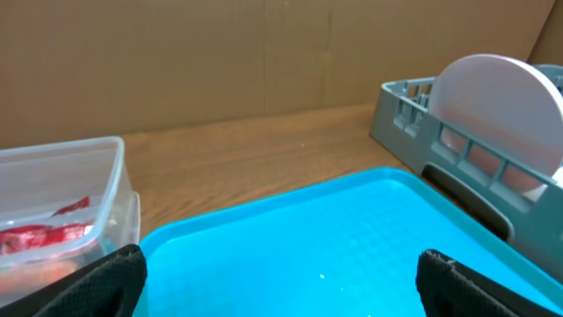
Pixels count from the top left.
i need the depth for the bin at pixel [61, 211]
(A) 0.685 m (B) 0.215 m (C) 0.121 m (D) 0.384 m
D
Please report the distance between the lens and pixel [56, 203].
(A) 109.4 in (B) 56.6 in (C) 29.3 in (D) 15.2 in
D
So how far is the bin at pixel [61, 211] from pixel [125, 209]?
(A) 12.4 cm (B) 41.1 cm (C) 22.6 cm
A
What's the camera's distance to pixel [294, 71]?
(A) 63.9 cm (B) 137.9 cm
A
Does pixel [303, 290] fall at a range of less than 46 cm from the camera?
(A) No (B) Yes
B
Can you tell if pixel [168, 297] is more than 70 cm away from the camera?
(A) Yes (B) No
B
